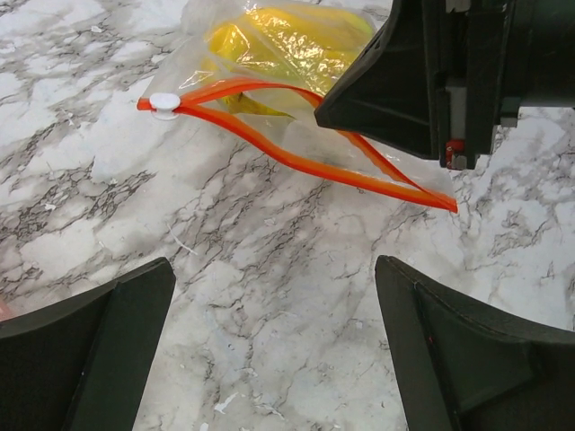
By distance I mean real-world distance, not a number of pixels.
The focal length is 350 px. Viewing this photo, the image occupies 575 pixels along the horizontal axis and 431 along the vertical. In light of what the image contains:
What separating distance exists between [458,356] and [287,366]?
0.771 ft

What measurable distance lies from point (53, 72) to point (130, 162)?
5.08 inches

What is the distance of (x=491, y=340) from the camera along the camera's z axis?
65mm

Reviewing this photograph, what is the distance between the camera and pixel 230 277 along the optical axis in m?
0.309

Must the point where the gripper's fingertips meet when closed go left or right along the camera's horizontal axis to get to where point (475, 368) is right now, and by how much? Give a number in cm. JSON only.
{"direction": "right", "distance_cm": 4.5}

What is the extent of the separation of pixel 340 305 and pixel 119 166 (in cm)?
24.0

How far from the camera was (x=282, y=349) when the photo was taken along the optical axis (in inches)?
11.63

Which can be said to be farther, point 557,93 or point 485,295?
point 485,295

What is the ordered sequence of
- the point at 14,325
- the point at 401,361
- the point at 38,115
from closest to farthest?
the point at 14,325, the point at 401,361, the point at 38,115

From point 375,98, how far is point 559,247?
325 mm

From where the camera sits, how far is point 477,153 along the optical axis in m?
0.153

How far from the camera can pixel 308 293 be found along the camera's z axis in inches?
12.39

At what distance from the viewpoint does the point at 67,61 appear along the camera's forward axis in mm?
355

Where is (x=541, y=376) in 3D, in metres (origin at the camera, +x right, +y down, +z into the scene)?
(0.038, 0.024, 0.053)

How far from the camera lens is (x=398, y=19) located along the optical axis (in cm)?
13.9

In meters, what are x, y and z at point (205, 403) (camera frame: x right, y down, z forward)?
(-0.067, 0.143, 0.273)

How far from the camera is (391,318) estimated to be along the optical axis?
130 millimetres

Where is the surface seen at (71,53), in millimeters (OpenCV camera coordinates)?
(-226, -172, 359)

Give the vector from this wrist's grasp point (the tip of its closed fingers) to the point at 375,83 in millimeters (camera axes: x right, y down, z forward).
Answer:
(49, -87, 26)

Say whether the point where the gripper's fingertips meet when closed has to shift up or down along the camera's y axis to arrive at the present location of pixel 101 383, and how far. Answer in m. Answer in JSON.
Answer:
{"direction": "down", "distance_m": 0.024}

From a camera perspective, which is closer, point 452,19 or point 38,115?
point 452,19

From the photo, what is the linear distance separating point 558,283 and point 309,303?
0.867 feet

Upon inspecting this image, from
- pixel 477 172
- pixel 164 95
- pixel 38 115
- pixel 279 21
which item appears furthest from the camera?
pixel 477 172

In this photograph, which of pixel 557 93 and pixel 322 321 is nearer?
pixel 557 93

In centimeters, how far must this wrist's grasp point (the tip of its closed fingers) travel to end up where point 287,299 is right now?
16.9

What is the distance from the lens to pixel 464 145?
0.154 m

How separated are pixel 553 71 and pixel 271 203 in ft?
0.805
